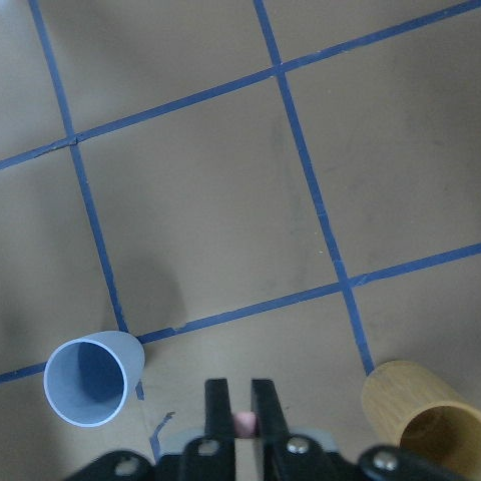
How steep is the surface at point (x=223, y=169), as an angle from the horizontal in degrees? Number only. 0
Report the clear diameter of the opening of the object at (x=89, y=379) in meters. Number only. 0.072
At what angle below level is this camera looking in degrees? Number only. 86
